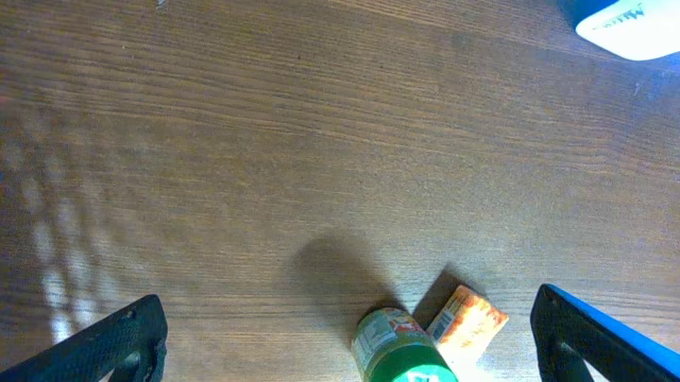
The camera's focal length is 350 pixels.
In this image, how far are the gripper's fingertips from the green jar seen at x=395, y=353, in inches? 7.6
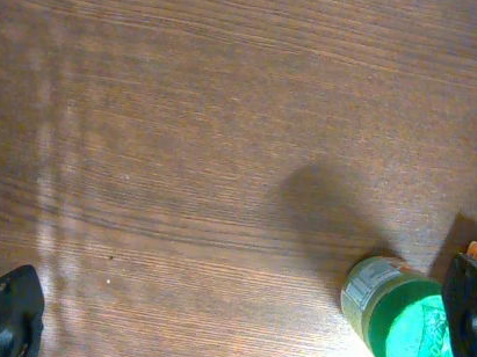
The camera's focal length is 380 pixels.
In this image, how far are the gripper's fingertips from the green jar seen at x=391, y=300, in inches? 7.2
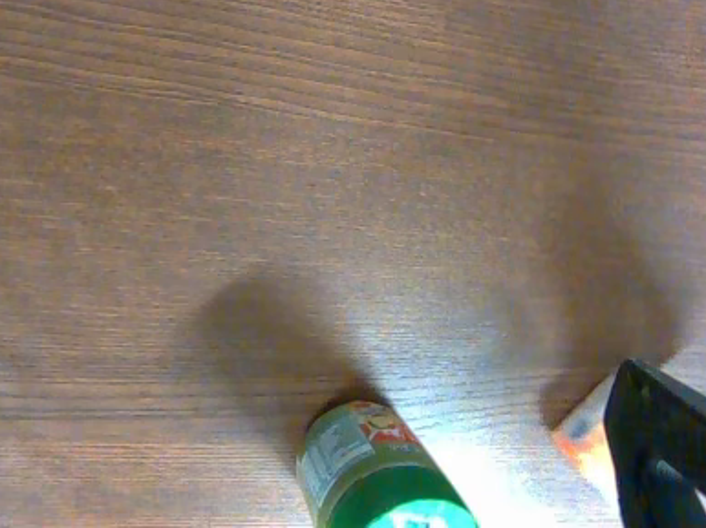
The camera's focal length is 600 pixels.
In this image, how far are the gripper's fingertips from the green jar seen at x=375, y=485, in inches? 7.5
